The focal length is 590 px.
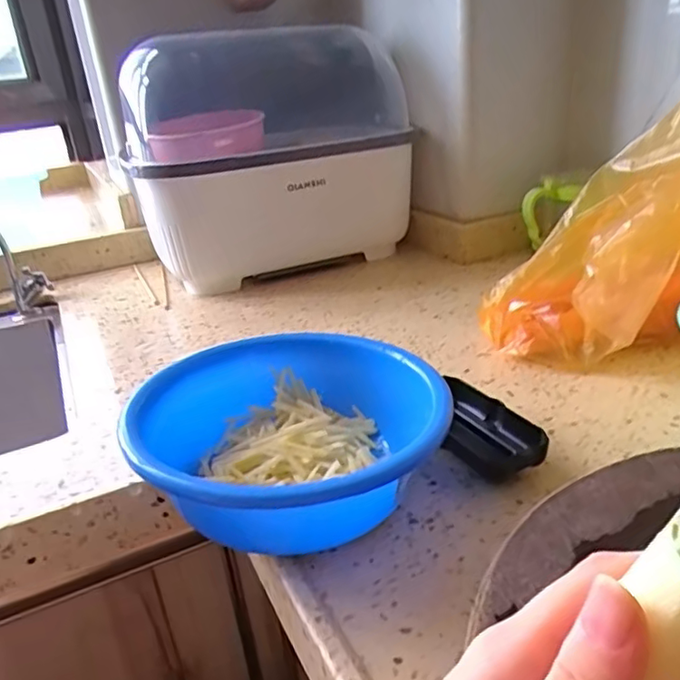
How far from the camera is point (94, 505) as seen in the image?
1.310ft

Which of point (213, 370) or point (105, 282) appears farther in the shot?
point (105, 282)

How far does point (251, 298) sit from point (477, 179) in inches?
14.07

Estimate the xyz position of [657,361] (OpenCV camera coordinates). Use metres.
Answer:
(0.272, 0.018, 0.508)

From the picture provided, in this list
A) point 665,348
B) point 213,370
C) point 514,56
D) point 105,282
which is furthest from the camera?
point 105,282

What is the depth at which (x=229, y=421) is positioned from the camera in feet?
1.445

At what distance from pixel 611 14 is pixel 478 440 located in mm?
648

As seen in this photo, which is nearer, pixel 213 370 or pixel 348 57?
pixel 213 370

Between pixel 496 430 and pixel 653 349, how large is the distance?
198mm

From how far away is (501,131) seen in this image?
2.621 ft

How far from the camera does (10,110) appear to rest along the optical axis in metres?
1.263

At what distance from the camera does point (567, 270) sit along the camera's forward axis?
54.8 centimetres

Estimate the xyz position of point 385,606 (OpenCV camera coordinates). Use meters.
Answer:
(0.023, 0.136, 0.304)

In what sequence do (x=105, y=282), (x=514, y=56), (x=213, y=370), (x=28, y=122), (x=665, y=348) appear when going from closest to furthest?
(x=213, y=370), (x=665, y=348), (x=514, y=56), (x=105, y=282), (x=28, y=122)

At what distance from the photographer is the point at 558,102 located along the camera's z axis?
809 millimetres

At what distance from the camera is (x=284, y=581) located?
1.057 ft

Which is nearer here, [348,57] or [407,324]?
[407,324]

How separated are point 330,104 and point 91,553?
759 millimetres

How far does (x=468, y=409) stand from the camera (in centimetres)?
43.6

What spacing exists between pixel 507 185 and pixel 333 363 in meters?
0.520

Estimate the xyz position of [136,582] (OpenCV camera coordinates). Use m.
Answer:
(-0.161, 0.192, 0.469)

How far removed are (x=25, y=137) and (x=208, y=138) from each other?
0.828 meters

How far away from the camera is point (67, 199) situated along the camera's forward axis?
1236 mm
